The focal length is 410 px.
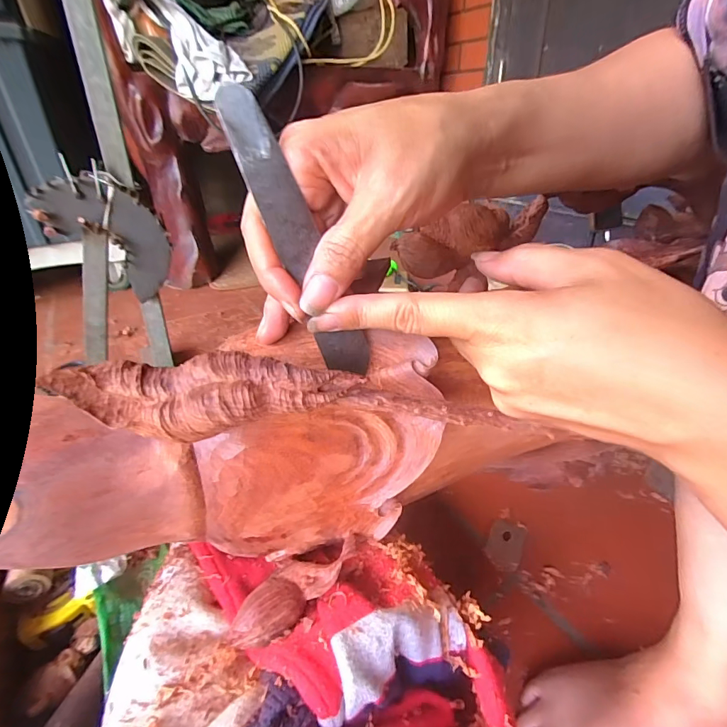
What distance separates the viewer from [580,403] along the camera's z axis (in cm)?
15.3

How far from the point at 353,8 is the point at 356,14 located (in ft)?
0.06

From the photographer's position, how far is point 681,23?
22.6 cm

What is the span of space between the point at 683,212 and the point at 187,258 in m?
0.97

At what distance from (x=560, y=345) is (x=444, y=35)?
4.128 feet

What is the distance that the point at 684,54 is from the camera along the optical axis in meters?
0.23

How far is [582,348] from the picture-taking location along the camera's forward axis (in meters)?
0.15

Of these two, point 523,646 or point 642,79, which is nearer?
point 642,79

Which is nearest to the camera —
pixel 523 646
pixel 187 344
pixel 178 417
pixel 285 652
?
pixel 178 417

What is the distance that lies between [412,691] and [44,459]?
0.20 meters

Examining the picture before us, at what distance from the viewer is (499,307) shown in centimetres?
15.9

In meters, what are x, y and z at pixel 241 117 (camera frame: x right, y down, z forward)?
(-0.047, -0.096, 0.160)

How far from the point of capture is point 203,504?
19.0 centimetres

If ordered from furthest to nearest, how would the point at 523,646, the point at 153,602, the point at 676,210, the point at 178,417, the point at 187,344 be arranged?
the point at 187,344 > the point at 676,210 > the point at 523,646 > the point at 153,602 > the point at 178,417

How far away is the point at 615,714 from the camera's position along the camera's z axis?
0.885 feet

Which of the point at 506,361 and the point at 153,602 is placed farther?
the point at 153,602

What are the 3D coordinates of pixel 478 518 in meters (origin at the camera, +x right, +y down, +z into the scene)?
(0.129, 0.173, 0.459)

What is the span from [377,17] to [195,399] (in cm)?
128.2

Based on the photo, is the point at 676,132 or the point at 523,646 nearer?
the point at 676,132

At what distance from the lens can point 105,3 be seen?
2.445 ft

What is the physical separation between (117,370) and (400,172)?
0.13m

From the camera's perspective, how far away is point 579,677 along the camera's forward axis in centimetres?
30.7

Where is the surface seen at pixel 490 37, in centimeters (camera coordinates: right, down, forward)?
(32.6, -83.5, 105.0)
